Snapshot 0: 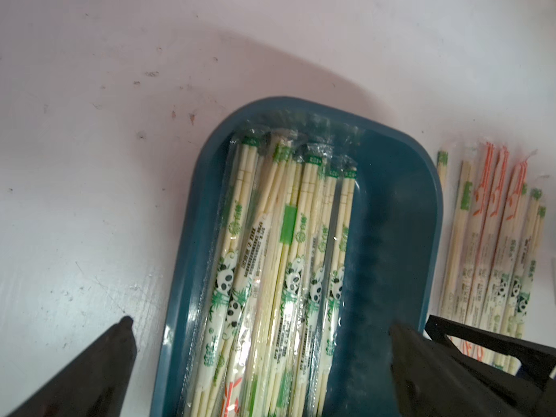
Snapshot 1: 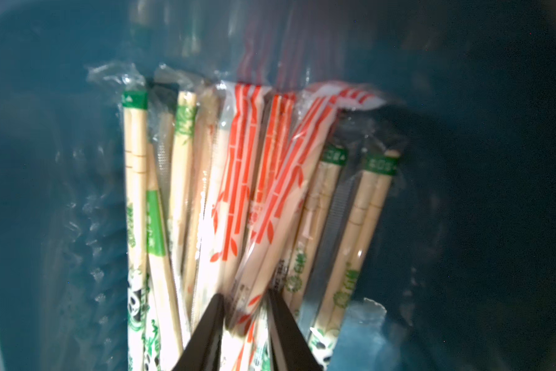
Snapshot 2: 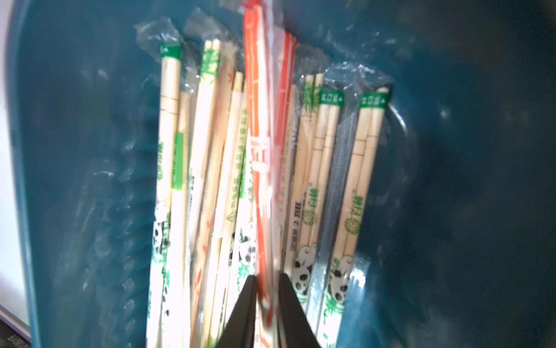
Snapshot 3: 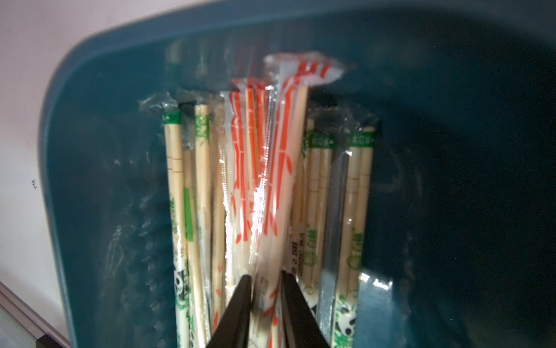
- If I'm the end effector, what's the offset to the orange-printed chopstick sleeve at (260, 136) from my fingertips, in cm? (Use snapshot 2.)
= 0.5 left / 6.5 up / 1.6 forward
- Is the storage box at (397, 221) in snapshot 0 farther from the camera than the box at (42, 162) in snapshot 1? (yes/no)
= yes
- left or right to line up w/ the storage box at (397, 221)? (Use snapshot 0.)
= right
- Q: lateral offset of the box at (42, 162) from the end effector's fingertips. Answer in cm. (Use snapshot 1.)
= 7.9 left
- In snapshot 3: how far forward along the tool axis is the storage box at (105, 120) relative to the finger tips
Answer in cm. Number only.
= 2.1
